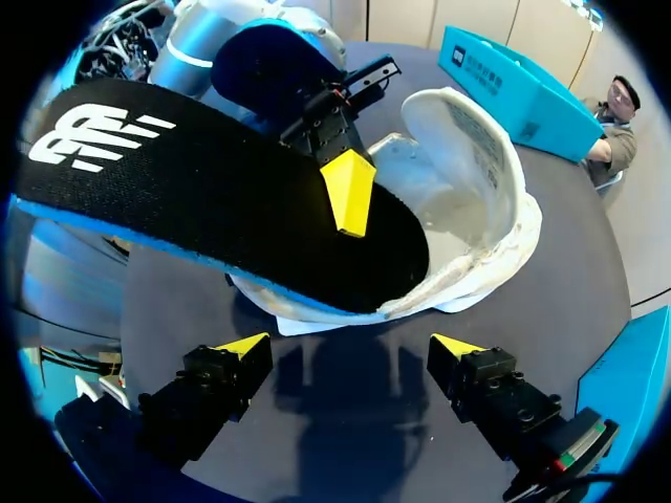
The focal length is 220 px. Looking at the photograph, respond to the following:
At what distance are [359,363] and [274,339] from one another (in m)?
0.079

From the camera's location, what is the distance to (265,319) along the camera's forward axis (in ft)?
0.617

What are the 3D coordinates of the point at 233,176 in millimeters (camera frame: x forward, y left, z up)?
(60, 38, 26)

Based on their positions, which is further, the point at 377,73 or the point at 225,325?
the point at 225,325

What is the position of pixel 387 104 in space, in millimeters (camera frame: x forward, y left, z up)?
(301, -62, 257)

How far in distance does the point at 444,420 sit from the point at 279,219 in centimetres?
21.5

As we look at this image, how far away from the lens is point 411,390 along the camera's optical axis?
0.164 meters

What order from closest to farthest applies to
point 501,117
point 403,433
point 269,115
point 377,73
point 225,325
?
1. point 377,73
2. point 269,115
3. point 403,433
4. point 225,325
5. point 501,117

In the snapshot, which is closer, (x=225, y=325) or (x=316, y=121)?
(x=316, y=121)

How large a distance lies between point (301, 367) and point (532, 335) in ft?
0.809

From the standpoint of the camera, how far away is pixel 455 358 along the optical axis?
76 millimetres

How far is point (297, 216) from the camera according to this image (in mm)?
81

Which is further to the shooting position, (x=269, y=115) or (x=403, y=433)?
(x=403, y=433)

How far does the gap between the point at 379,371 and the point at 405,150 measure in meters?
0.172

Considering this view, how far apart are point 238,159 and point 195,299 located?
20.0 centimetres

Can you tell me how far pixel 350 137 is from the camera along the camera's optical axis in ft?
0.333

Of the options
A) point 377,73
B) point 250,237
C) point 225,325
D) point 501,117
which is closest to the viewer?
point 250,237

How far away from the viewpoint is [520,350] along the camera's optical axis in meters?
0.169

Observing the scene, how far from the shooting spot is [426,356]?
0.574ft

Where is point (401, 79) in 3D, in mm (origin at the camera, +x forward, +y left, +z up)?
(344, -107, 378)

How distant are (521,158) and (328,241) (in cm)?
38.7

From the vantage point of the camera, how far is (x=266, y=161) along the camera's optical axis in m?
0.073

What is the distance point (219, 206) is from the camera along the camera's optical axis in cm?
5.5
